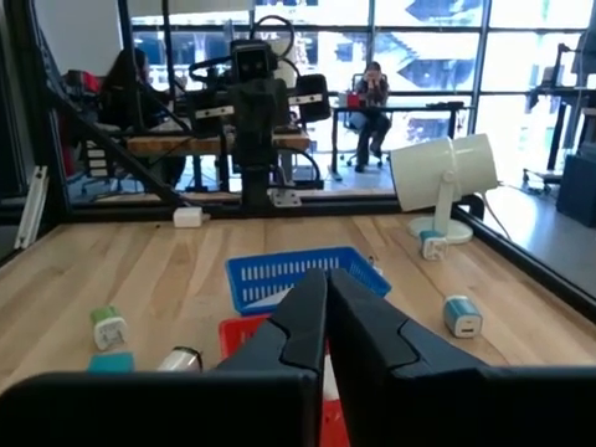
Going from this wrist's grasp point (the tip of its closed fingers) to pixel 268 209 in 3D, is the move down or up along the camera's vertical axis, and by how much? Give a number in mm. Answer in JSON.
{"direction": "up", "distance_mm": 45}

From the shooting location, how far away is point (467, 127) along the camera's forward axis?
432.4 centimetres

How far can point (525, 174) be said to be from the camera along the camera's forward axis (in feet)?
12.26

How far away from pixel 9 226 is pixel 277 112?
580 millimetres

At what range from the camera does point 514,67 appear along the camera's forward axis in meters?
4.14

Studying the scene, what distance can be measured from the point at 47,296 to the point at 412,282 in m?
0.46

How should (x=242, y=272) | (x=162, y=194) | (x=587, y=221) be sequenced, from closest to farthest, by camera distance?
(x=242, y=272) < (x=162, y=194) < (x=587, y=221)

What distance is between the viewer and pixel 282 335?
6.8 cm

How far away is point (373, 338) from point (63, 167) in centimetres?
78.3

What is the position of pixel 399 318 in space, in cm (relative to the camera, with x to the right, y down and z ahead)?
(1.9, 1.8, 7.5)

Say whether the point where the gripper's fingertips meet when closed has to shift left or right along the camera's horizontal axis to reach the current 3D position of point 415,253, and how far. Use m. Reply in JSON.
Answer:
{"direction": "right", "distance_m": 0.167}

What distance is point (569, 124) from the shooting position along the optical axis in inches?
140.89

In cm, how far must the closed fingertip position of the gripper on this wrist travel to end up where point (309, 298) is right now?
2.6

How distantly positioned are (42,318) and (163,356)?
0.17m

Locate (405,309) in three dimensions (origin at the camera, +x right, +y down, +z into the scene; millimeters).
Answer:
(124, 99, 467)

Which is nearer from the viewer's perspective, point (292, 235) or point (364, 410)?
point (364, 410)

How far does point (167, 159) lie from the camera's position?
5.884ft

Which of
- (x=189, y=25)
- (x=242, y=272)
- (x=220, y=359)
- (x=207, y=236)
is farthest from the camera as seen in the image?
(x=189, y=25)

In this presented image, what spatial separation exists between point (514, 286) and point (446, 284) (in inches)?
3.42

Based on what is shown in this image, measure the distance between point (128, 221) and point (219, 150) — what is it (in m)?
0.97

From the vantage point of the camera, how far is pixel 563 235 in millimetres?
2941

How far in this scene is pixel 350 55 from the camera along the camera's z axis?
418.8cm

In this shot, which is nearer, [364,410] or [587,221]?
[364,410]

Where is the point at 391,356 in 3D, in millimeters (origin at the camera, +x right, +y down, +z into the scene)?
(14, 20, 62)

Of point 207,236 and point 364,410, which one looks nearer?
point 364,410

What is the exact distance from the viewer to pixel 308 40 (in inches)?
163.90

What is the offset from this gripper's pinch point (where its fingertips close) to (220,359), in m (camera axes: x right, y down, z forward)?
(-0.083, 0.111, 0.274)
